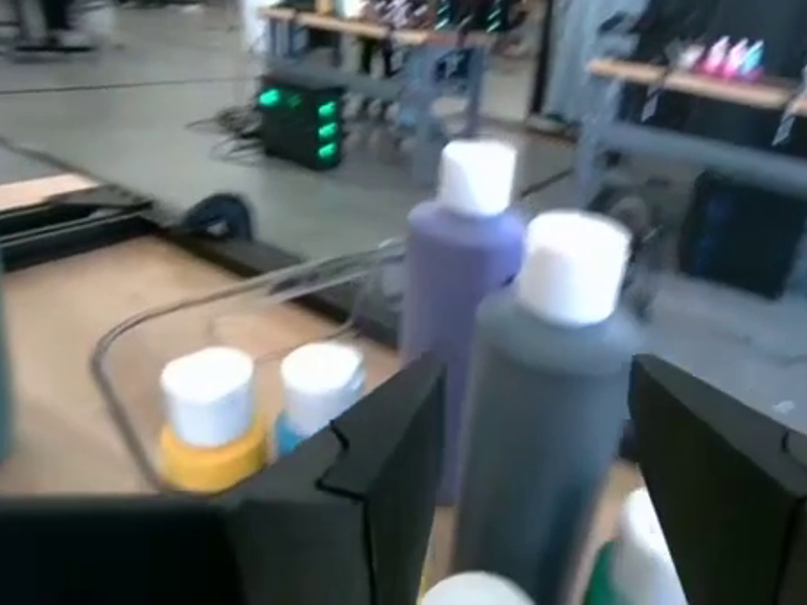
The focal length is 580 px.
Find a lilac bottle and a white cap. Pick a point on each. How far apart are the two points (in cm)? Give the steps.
Lilac bottle: pixel (466, 229), depth: about 21.9 cm
White cap: pixel (577, 241), depth: about 15.4 cm
Difference in the image plane: about 3.3 cm
Depth difference = 21.9 - 15.4 = 6.5 cm
Straight-line distance = sqrt(difference in the image plane^2 + depth difference^2) = sqrt(3.3^2 + 6.5^2) = 7.3 cm
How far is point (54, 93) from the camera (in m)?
4.240
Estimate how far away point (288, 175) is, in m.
3.282
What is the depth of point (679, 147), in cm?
267.1
